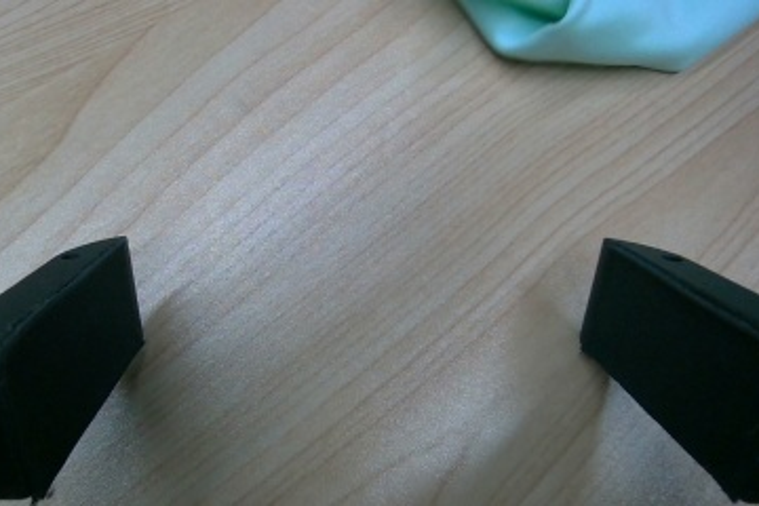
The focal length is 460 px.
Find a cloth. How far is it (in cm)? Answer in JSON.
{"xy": [656, 34], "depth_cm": 12.0}
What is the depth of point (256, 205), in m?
0.109
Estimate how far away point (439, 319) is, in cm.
9.8
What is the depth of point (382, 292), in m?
0.100
